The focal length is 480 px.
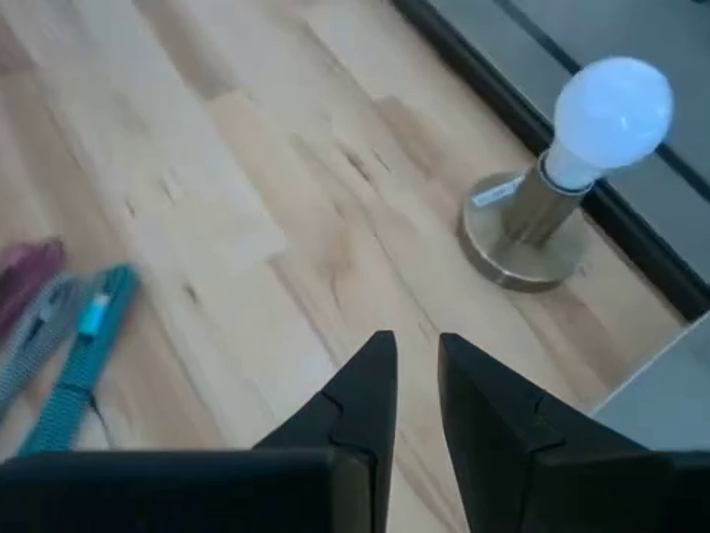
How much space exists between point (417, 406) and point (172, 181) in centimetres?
22.9

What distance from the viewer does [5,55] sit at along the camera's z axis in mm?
379

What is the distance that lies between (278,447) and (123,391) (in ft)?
0.827

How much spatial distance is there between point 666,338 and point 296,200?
288 mm

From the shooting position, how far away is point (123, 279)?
295mm

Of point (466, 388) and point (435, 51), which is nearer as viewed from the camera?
point (466, 388)

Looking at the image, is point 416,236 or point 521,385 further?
point 416,236

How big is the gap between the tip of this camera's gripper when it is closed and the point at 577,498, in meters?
0.062

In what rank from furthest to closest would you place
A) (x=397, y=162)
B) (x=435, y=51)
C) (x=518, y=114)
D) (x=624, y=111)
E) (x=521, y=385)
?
(x=435, y=51) → (x=518, y=114) → (x=397, y=162) → (x=624, y=111) → (x=521, y=385)

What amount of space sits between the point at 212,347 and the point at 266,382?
0.131 feet

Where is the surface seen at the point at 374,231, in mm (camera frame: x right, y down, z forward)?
(15, -25, 350)

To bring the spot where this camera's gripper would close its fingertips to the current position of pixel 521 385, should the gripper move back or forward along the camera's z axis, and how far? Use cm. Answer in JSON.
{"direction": "back", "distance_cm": 3.2}

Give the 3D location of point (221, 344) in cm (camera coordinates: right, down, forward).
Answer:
(-8.1, 4.7, 29.5)

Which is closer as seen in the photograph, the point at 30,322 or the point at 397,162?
the point at 30,322

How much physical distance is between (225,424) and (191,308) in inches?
2.96

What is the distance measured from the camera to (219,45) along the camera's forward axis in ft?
1.370

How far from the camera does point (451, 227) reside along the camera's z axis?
0.361 m

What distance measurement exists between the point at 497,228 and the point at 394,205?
78mm

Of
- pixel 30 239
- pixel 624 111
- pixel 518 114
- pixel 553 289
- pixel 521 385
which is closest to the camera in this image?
pixel 521 385

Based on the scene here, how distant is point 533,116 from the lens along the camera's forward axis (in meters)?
0.412

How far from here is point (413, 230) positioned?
35.5cm

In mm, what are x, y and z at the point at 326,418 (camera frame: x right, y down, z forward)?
(-4, 21, 66)

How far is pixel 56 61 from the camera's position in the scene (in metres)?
0.383

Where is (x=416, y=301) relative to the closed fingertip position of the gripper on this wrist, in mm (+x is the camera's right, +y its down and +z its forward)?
(28, 5, 219)

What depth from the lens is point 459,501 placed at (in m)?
0.270

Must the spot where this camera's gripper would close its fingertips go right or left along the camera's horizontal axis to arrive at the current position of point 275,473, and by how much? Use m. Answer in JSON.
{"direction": "left", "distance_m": 0.020}

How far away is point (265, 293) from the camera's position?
1.031 feet
